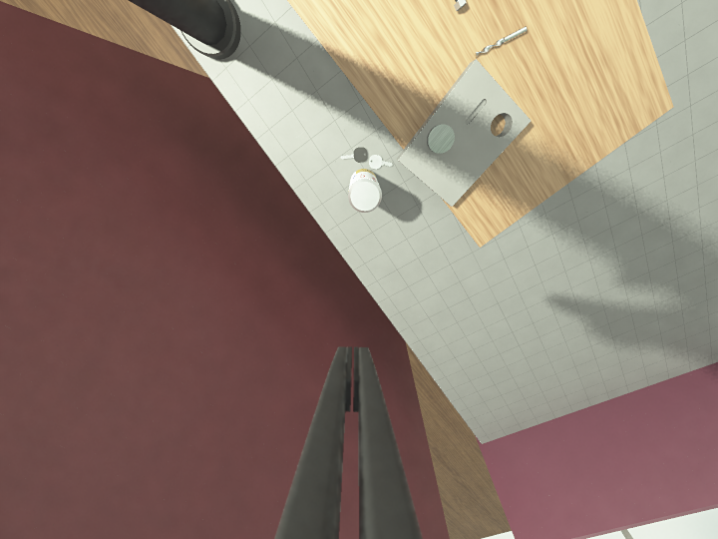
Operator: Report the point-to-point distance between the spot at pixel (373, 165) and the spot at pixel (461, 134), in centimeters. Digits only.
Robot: 16.3
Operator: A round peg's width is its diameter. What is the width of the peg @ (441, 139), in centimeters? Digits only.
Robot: 4.6
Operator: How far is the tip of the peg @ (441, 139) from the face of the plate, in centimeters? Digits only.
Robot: 1.1
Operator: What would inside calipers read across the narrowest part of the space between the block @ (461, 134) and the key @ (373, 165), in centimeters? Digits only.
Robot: 1.1
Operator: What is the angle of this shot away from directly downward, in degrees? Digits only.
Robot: 27
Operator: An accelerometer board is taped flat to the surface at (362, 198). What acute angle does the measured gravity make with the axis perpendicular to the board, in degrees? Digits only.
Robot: 0
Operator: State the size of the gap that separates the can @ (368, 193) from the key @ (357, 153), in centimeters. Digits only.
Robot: 1.2
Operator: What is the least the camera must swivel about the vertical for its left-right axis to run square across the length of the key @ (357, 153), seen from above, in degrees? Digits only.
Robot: 84
